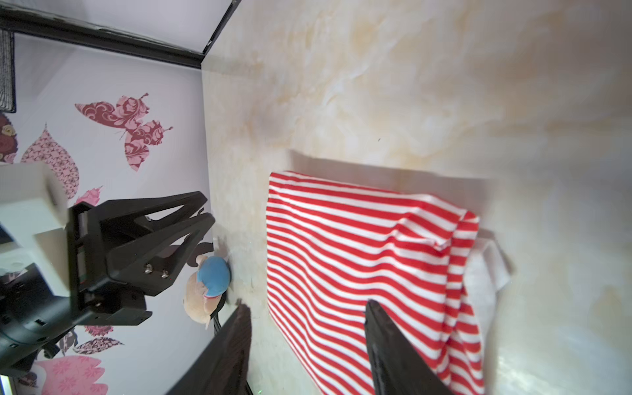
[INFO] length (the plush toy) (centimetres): 16
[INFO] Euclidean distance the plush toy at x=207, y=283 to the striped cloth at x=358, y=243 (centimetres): 44
